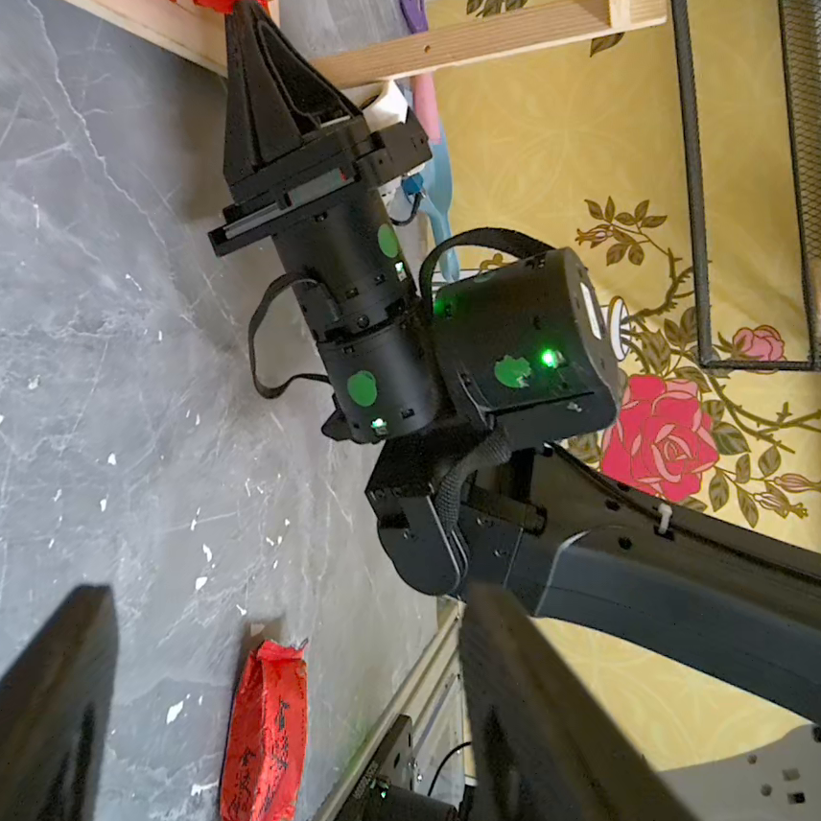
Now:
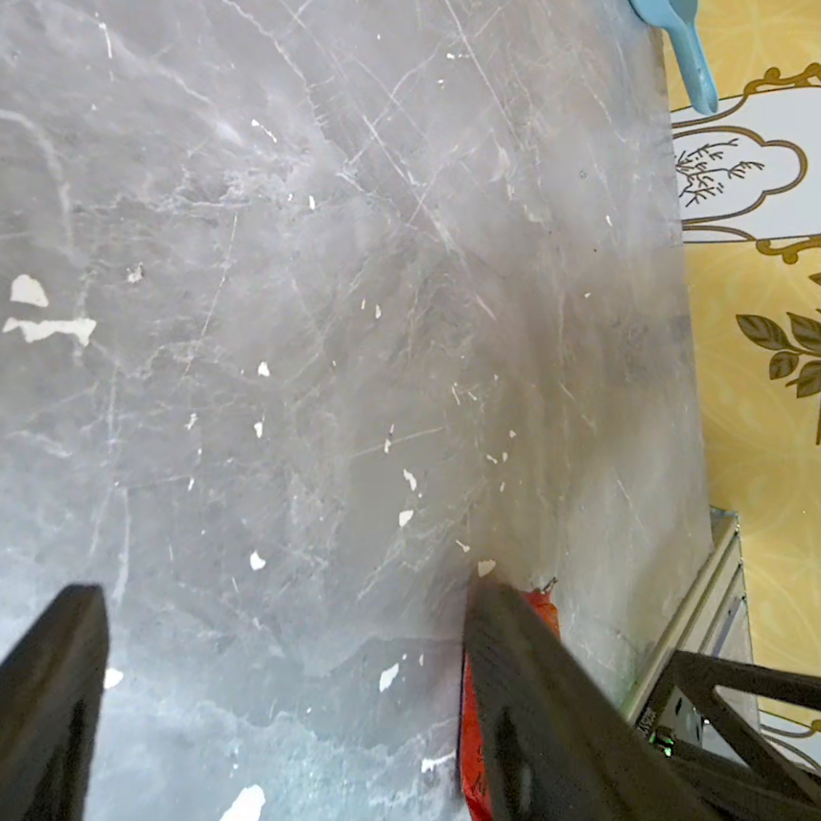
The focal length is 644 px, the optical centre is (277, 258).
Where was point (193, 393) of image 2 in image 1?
[61, 474]
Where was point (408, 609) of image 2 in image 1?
[194, 657]
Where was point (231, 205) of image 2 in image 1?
[104, 336]
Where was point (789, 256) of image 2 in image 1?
hidden
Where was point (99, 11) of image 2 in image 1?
[34, 195]
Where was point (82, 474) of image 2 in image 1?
out of view
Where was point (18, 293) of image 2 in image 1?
out of view
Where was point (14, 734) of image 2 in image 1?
on the gripper
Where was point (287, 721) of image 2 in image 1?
hidden
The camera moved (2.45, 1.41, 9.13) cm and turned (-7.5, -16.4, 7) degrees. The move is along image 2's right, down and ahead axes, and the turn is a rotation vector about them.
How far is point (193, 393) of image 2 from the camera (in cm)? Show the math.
Match in image 1: (61, 474)
Lens distortion: small, but non-square pixels can throw off triangulation
Depth ≈ 19.3 cm
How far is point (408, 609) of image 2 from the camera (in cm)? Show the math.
Match in image 1: (194, 657)
Lens distortion: small, but non-square pixels can throw off triangulation
Depth ≈ 25.8 cm
